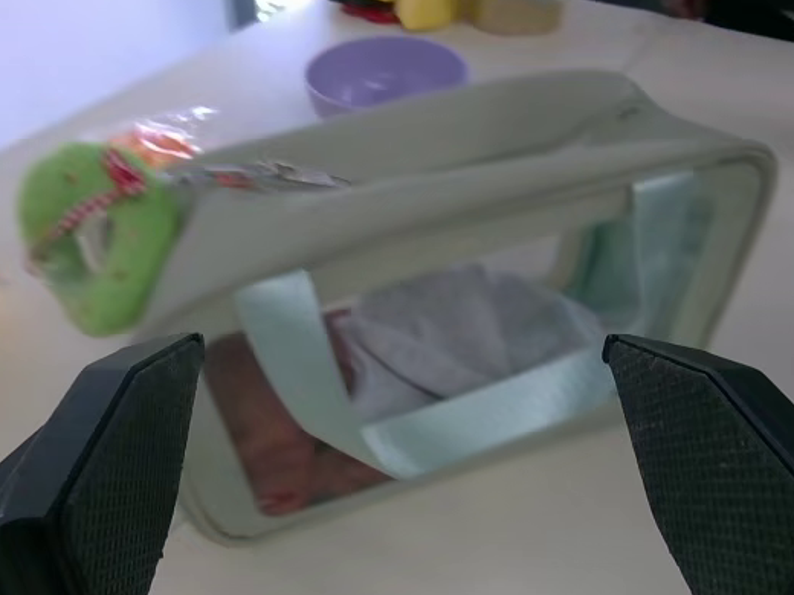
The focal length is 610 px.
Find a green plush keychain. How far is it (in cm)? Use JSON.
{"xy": [98, 217], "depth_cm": 21.4}
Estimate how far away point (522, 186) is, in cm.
20.7
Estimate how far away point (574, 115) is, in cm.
26.0
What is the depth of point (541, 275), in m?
0.318
